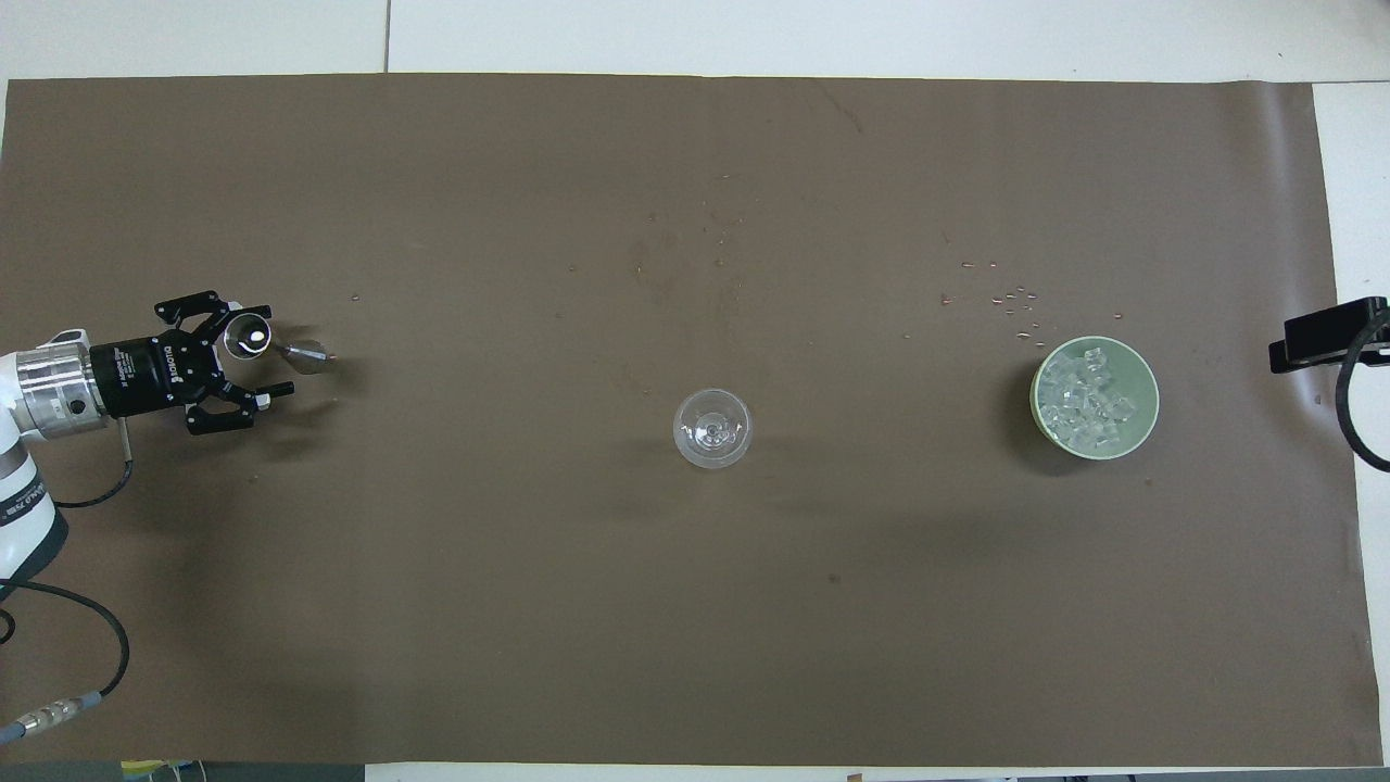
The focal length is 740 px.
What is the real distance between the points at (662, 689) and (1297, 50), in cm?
107.5
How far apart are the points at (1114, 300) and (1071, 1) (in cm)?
37.6
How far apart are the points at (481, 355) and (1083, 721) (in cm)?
78.6
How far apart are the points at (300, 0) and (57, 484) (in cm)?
63.9
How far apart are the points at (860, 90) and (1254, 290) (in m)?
0.52
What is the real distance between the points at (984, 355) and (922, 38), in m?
0.40
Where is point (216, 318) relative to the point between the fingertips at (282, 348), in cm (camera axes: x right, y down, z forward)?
-5.4, -2.9, -2.9
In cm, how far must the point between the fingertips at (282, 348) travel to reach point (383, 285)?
13.0
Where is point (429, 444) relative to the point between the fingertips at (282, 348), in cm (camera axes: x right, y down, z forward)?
14.8, 10.8, 3.5
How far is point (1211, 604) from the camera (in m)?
0.83
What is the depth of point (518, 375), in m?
0.86
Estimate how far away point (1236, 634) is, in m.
0.83
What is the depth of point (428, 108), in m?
0.89
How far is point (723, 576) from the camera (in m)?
0.84
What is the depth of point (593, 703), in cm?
81.8
